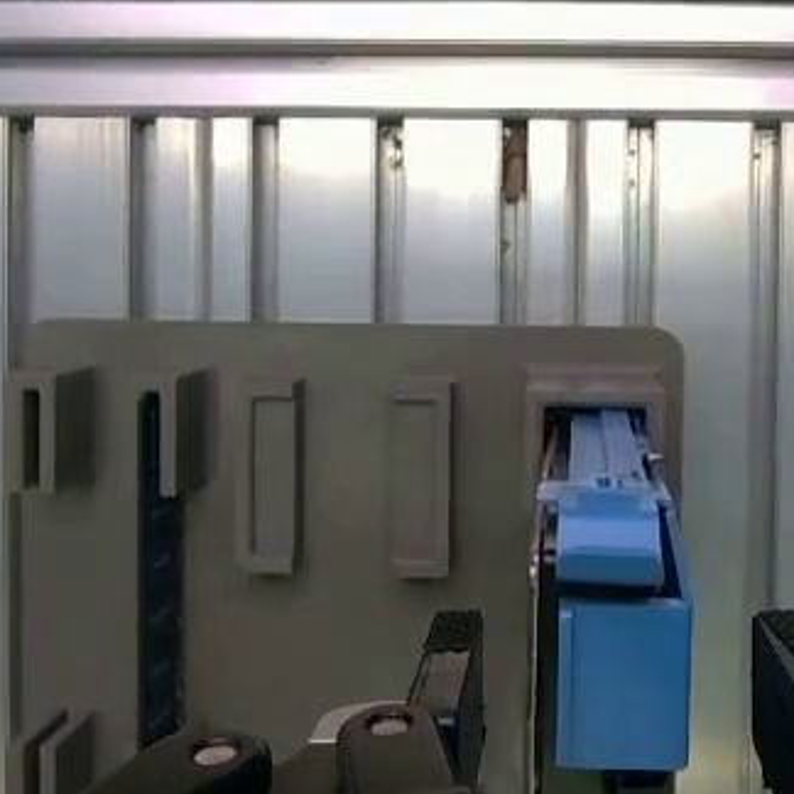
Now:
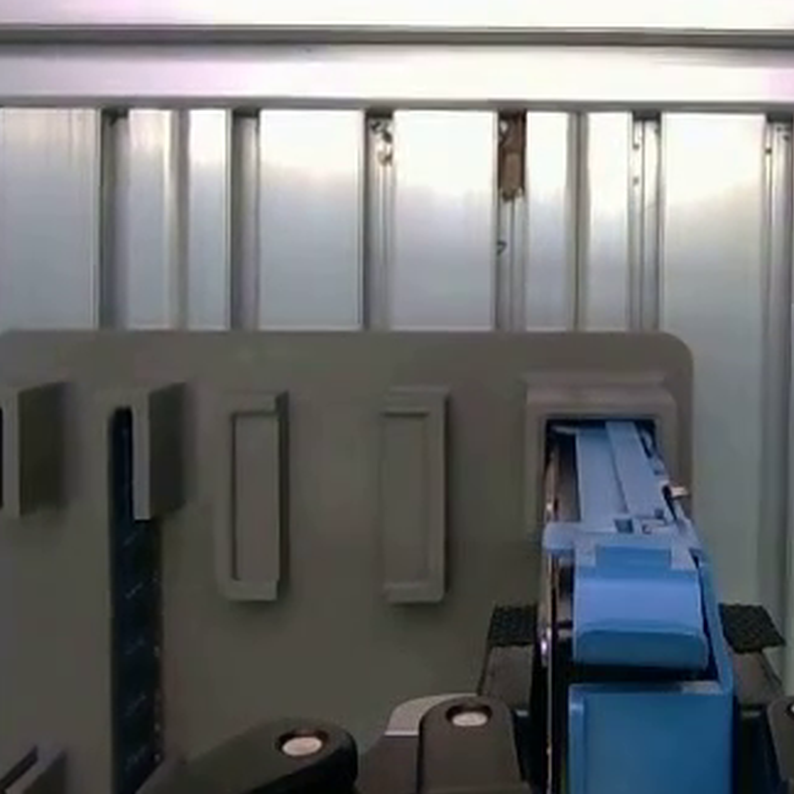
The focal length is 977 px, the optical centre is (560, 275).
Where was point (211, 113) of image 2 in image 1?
[233, 122]
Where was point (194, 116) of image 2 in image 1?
[217, 124]
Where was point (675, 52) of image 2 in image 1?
[668, 63]
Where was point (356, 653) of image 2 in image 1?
[367, 626]
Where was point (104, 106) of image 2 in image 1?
[132, 115]
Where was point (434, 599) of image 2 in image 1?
[440, 575]
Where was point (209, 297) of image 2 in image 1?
[231, 292]
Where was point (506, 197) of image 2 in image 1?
[509, 199]
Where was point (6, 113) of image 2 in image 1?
[42, 122]
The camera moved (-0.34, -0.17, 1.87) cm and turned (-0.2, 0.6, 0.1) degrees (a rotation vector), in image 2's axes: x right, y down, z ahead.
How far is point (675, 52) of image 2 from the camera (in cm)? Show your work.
In image 1: (668, 63)
Lens distortion: small
Corrected for the turn = (668, 63) rotated by (0.2, -0.6, -0.1) degrees = (657, 59)
Shift in x = 657 - 675 = -18 px
Pixels from centre = 657 - 560 = 97 px
Depth = (focal length · move right - pixels from centre · move ahead) / shift = (977 · (-0.34) - 97 · 1.87) / (-18) = (-332.18 - 181.39) / (-18) = -513.57 / (-18) = 28.5 cm
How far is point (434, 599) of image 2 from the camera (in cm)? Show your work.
In image 1: (440, 575)
Lens distortion: small
Corrected for the turn = (440, 575) rotated by (0.2, -0.6, -0.1) degrees = (430, 572)
Shift in y = 572 - 599 = -27 px
Pixels from centre = 572 - 275 = 297 px
Depth = (focal length · move down - pixels from centre · move ahead) / shift = (977 · (-0.17) - 297 · 1.87) / (-27) = (-166.09 - 555.39) / (-27) = -721.48 / (-27) = 26.7 cm
